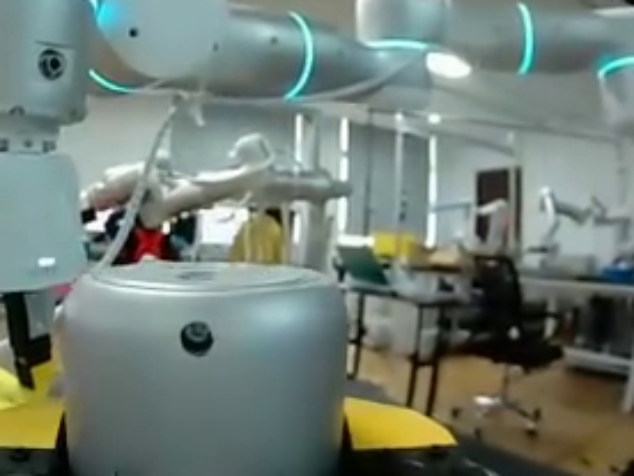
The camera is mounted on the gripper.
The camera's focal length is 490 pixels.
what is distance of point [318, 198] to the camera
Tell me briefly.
Point [318, 198] is at a depth of 2.08 metres.
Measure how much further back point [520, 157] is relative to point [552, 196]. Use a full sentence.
Along the optical axis, point [520, 157] is offset behind point [552, 196] by 1.53 metres.
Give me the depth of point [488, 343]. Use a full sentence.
As far as I can tell, point [488, 343] is 2.54 metres from the camera.
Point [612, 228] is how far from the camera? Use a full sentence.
From the viewpoint of this photo, point [612, 228] is 3.48 metres away.
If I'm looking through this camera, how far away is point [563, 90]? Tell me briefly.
Measured from the camera, point [563, 90] is 4.05 metres away.
